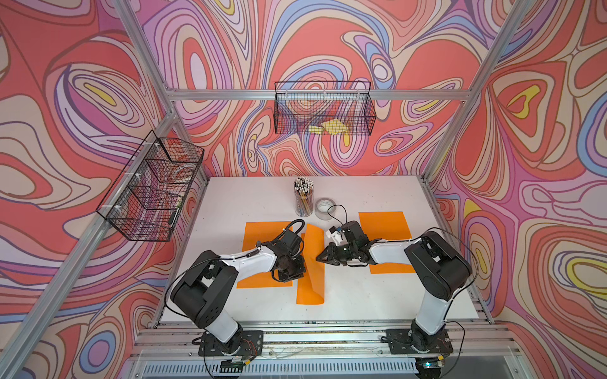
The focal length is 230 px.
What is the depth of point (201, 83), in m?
0.89
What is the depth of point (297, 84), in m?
0.92
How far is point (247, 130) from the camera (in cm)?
106.1
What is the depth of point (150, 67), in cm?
81.4
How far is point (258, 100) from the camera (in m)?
0.96
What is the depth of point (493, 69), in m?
0.83
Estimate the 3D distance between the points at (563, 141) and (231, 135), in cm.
113.1
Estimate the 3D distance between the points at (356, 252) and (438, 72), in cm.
74.3
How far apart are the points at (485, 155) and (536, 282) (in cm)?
44.9
